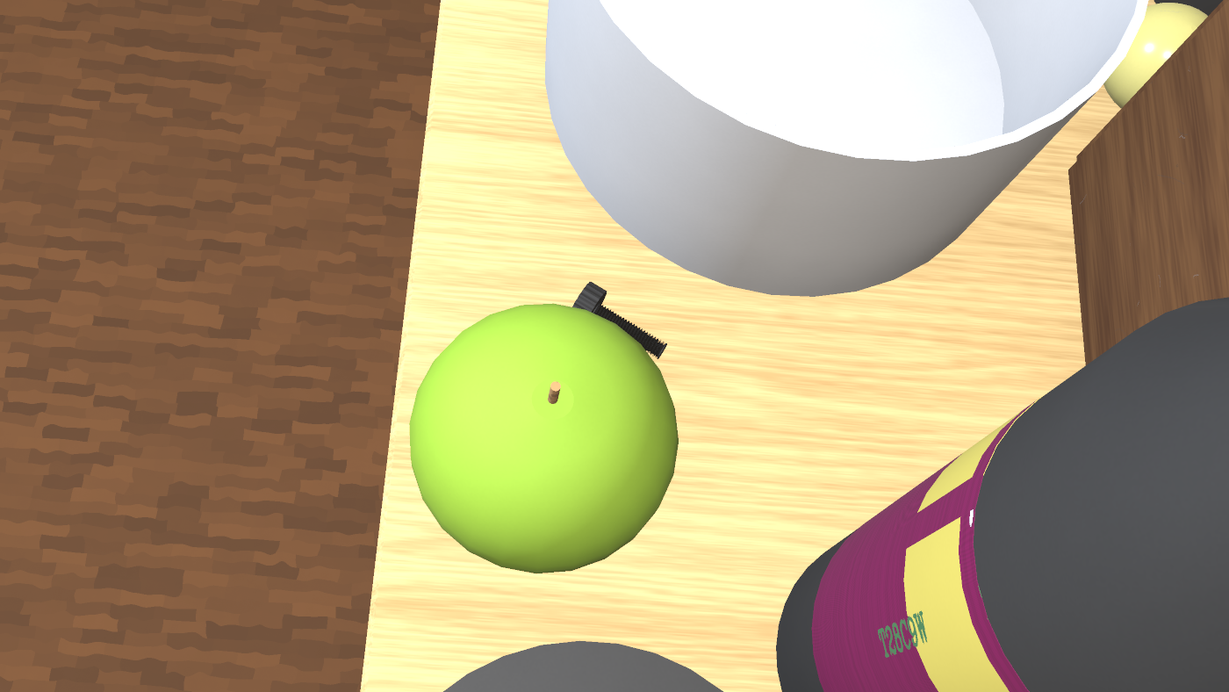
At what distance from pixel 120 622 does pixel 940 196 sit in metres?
0.838

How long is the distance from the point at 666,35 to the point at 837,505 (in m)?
0.171

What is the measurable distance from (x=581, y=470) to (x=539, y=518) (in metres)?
0.016

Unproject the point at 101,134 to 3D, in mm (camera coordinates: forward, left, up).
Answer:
(1121, 467, 192)

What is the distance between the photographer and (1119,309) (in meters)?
0.386

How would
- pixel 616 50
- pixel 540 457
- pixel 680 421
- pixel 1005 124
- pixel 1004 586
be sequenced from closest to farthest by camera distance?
1. pixel 1004 586
2. pixel 540 457
3. pixel 616 50
4. pixel 680 421
5. pixel 1005 124

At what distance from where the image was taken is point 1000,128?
429mm

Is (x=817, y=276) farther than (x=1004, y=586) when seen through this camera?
Yes

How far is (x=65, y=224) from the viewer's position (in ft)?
3.567

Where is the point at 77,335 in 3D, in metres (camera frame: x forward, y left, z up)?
(1.053, 0.459, 0.009)

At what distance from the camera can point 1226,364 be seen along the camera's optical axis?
174 mm

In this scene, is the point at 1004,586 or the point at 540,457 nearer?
the point at 1004,586

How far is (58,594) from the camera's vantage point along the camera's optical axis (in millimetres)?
978

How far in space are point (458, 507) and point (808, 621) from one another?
0.098 metres

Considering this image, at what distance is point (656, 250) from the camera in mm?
400

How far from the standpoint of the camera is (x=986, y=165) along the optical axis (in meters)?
0.329

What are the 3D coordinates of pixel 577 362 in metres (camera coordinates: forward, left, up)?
(0.314, 0.010, -0.004)

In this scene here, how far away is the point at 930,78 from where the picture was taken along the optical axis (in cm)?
43.3

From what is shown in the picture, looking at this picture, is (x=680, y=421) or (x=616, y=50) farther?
(x=680, y=421)

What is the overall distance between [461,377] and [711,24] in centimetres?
18.2

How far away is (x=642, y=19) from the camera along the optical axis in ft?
1.405

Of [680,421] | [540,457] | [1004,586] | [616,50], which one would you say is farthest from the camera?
[680,421]

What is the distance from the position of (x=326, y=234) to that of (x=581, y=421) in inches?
33.51
